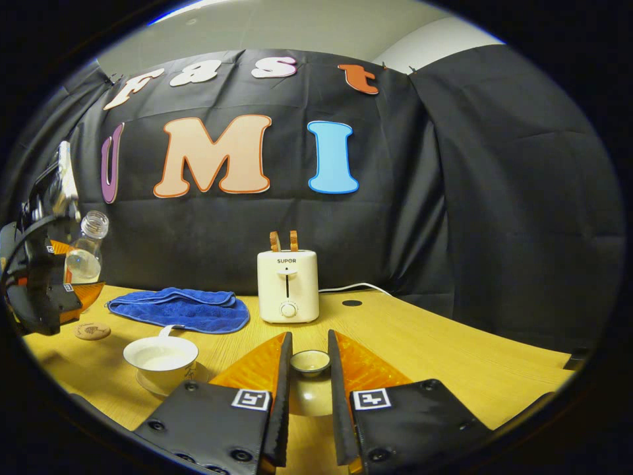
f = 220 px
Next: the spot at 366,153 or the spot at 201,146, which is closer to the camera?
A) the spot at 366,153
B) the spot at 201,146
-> B
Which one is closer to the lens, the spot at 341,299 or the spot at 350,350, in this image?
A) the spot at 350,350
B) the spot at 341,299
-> A
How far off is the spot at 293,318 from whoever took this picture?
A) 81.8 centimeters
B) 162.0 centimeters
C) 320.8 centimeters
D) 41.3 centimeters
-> D
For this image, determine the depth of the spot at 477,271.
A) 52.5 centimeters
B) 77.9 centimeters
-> A
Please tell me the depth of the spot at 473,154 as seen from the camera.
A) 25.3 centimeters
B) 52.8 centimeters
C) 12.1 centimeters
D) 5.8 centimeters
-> B
